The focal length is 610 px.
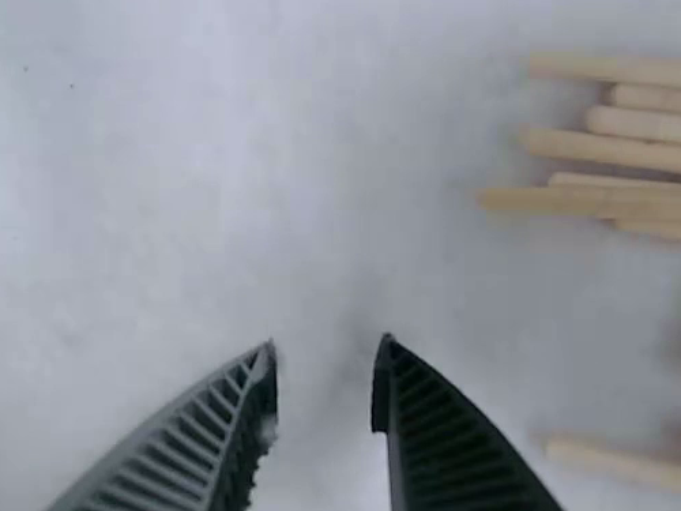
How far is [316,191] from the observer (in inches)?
5.81

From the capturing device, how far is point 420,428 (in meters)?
0.101

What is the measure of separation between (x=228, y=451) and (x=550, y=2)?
11.5 cm

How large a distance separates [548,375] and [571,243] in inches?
1.17

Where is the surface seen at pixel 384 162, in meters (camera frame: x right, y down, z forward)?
(0.010, -0.022, 0.145)

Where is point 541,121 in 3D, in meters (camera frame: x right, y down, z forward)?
(0.044, -0.029, 0.139)

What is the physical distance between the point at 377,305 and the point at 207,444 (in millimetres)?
59

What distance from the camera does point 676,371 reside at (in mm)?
135

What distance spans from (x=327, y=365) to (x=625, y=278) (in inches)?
2.72

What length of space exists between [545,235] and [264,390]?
7.0cm

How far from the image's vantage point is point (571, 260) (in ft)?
0.454

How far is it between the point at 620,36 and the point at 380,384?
0.090m

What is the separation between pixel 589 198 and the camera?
0.131m

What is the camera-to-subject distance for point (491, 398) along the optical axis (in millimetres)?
141

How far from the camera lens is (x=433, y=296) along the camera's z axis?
5.65 inches

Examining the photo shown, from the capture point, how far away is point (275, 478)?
0.150 m

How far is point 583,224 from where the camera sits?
0.451 ft

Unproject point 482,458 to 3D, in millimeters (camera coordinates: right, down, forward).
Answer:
(21, 30, 93)
